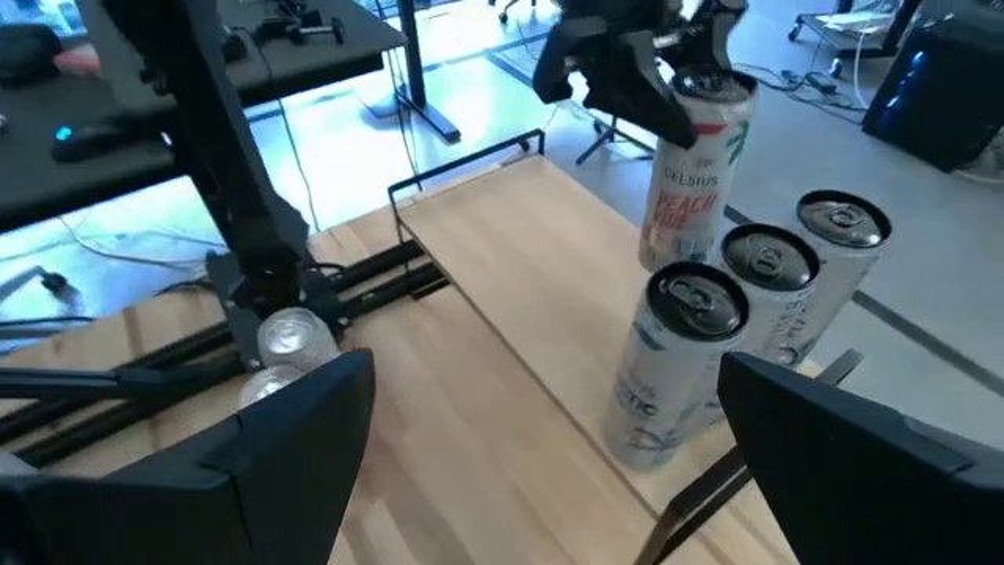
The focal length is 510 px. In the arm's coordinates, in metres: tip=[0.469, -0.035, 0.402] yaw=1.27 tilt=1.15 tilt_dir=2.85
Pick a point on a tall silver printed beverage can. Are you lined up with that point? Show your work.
Tall silver printed beverage can: at (692, 314)
Going straight down, the gripper lands: below the image
Offset right in the image ≈ 0.078 m
Offset up in the image ≈ 0.109 m
Image right, in the arm's axes = (cos(yaw), sin(yaw)) = (cos(1.27), sin(1.27)) = (0.296, 0.955)
Image up, in the arm's axes = (-sin(yaw), cos(yaw)) = (-0.955, 0.296)
Move = offset right × image right + offset up × image up = 0.078 × (0.296, 0.955) + 0.109 × (-0.955, 0.296) = (-0.081, 0.107) m
New position = tip + move = (0.469, -0.035) + (-0.081, 0.107) = (0.388, 0.072) m
Length of the move = √((-0.081)² + 0.107²) = 0.134 m
Lined up (within 0.02 m)? 0.134 ≥ 0.02, so no
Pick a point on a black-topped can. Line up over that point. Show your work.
Black-topped can: at (841, 222)
Going straight down, the gripper lands: below the image
Offset right in the image ≈ 0.188 m
Offset up in the image ≈ 0.181 m
Image right, in the arm's axes = (cos(yaw), sin(yaw)) = (cos(1.27), sin(1.27)) = (0.296, 0.955)
Image up, in the arm's axes = (-sin(yaw), cos(yaw)) = (-0.955, 0.296)
Move = offset right × image right + offset up × image up = 0.188 × (0.296, 0.955) + 0.181 × (-0.955, 0.296) = (-0.117, 0.233) m
New position = tip + move = (0.469, -0.035) + (-0.117, 0.233) = (0.352, 0.198) m
Length of the move = √((-0.117)² + 0.233²) = 0.261 m
Lined up before moving (within 0.02 m)? 0.261 ≥ 0.02, so no
